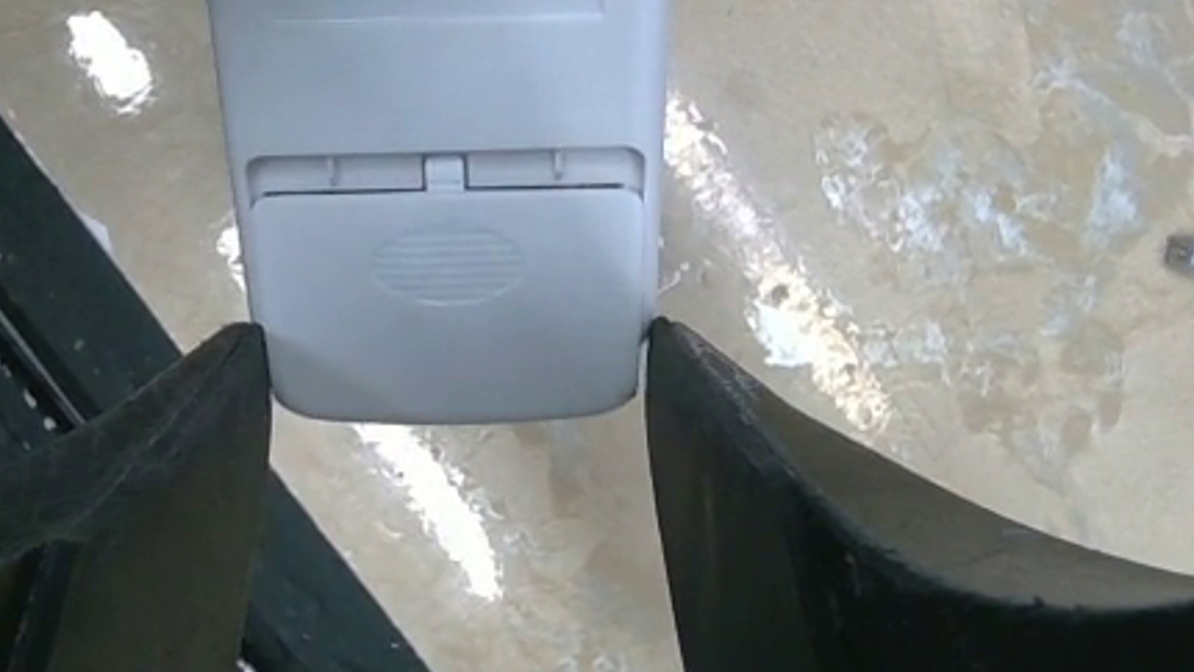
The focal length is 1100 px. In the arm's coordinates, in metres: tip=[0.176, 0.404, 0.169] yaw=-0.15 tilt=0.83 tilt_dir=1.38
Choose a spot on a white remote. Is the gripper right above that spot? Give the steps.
White remote: at (442, 129)
Spot straight below the gripper: (458, 345)
Offset right in the picture ≈ -0.001 m
Offset up in the picture ≈ 0.029 m
Picture right, in the arm's axes = (cos(yaw), sin(yaw)) = (cos(-0.15), sin(-0.15)) = (0.989, -0.149)
Picture up, in the arm's axes = (-sin(yaw), cos(yaw)) = (0.149, 0.989)
Move = offset right · picture right + offset up · picture up = -0.001 · (0.989, -0.149) + 0.029 · (0.149, 0.989) = (0.003, 0.029) m
Goal = tip + move = (0.176, 0.404) + (0.003, 0.029) = (0.179, 0.433) m
Distance to move = √(0.003² + 0.029²) = 0.029 m
Lined up (within 0.02 m)? 0.029 ≥ 0.02, so no
